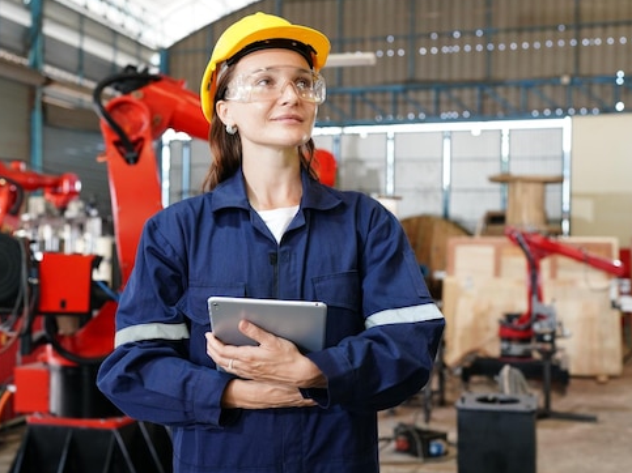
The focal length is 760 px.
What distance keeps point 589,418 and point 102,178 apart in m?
12.2

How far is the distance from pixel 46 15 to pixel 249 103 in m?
14.0

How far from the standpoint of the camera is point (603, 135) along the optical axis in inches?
541

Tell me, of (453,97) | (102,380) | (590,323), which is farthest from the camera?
(453,97)

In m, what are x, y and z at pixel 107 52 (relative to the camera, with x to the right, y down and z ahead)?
(-4.53, -4.00, 16.54)

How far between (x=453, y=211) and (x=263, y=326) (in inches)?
613

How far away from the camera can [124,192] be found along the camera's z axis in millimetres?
4336

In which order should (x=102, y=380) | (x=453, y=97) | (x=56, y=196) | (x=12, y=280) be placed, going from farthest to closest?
(x=453, y=97) → (x=56, y=196) → (x=12, y=280) → (x=102, y=380)

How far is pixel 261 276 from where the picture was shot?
1.74 meters

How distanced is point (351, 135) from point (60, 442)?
540 inches

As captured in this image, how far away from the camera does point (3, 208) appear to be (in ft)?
21.1

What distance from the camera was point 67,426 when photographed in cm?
452

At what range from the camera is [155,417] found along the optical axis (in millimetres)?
1686

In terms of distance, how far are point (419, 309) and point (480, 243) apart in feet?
27.7

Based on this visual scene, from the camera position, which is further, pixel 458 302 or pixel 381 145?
pixel 381 145

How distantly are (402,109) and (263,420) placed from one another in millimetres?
16429

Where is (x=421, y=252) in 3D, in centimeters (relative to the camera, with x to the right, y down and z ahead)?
(223, 34, 1587)

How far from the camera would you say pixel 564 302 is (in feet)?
30.5

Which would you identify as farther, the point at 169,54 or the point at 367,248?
the point at 169,54

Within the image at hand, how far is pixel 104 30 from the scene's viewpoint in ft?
53.4

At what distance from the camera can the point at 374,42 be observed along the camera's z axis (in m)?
17.9

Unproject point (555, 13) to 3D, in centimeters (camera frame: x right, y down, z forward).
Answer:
(531, -495, 1678)

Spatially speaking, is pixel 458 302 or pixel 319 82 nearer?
pixel 319 82
